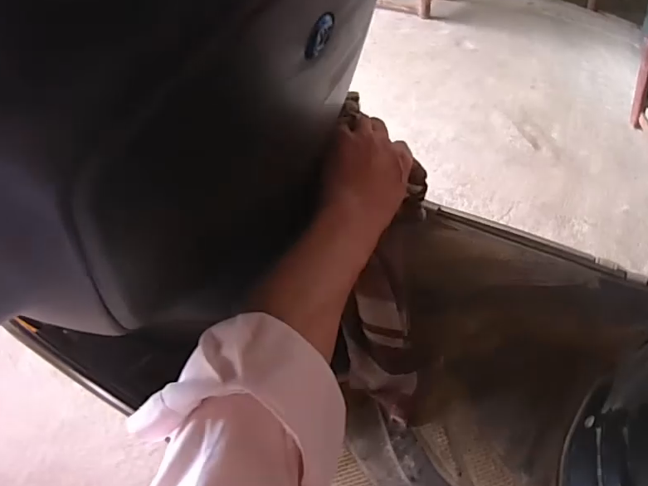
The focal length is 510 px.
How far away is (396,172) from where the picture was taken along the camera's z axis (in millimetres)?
458

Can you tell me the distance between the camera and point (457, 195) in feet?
3.808

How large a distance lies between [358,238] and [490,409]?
0.269 metres

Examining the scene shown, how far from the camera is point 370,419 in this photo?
0.546 m

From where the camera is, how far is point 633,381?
42.2cm

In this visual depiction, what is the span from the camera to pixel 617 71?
153.4 cm

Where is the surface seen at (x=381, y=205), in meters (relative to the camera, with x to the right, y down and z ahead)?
(0.049, -0.032, 0.430)

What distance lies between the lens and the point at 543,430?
0.488 meters

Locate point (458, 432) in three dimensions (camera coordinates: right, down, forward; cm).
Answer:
(14.7, 20.1, 51.1)

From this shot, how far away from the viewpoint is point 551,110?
54.09 inches

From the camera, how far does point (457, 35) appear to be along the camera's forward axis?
5.493 feet

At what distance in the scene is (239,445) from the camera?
0.227 metres

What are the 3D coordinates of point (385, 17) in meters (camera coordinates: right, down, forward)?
(0.229, -0.842, 1.761)
